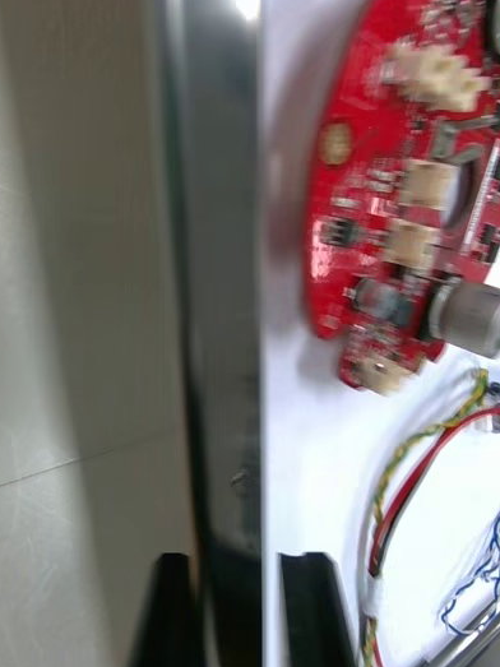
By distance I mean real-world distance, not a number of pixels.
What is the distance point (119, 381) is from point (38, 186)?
4.7 centimetres

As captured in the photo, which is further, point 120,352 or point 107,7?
point 120,352

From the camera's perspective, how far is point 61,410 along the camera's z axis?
113mm

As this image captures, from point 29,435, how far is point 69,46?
0.079m

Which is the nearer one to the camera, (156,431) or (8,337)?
(8,337)

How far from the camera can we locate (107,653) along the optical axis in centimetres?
14.8

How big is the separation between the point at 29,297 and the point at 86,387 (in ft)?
0.080

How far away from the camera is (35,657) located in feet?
0.441

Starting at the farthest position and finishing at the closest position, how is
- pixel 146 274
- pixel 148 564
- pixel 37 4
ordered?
pixel 148 564
pixel 146 274
pixel 37 4

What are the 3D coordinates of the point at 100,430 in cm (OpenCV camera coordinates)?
(-3.6, 2.3, 12.0)

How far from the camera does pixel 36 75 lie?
0.087m

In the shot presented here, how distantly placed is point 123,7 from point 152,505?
0.116 meters

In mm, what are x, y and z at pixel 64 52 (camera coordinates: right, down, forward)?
(-33, -50, 88)

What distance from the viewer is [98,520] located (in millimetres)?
129

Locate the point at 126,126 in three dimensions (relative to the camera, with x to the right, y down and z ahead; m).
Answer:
(-0.024, -0.041, 0.098)

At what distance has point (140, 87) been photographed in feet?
0.316

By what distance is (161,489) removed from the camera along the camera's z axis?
13.6 cm

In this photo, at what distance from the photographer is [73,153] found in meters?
0.095

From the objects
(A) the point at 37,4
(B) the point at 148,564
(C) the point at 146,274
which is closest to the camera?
(A) the point at 37,4

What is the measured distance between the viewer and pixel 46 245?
0.098m

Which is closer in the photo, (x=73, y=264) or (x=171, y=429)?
(x=73, y=264)

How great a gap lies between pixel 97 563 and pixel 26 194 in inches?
3.79

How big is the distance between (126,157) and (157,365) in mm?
48
